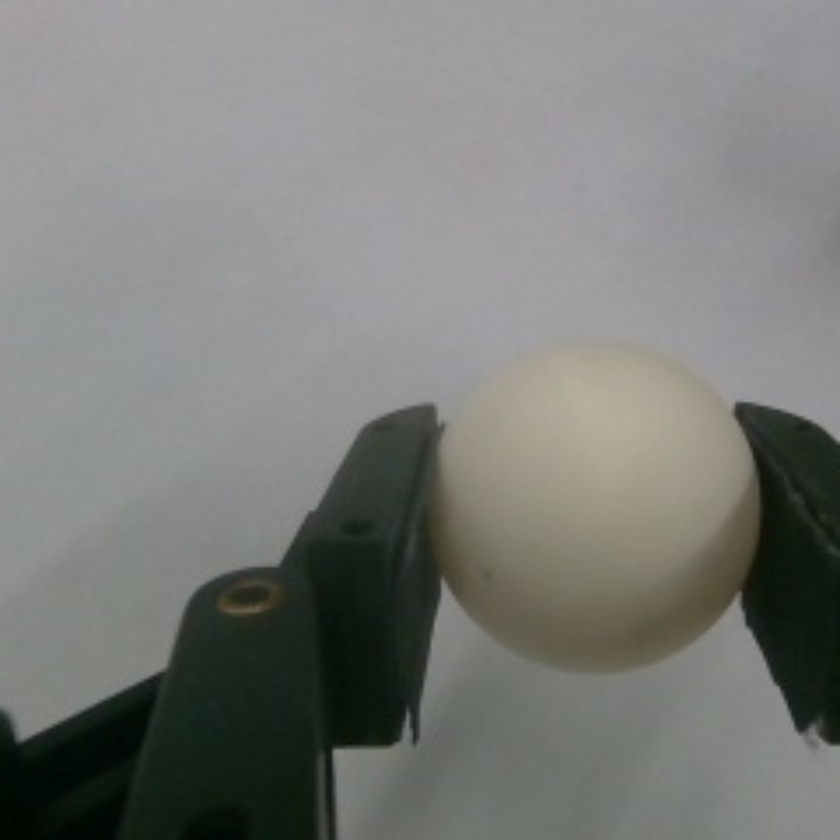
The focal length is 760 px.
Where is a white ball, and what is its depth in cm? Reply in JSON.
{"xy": [596, 477], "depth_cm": 7.2}
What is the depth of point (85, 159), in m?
0.194
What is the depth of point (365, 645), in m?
0.068
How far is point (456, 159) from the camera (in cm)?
22.9
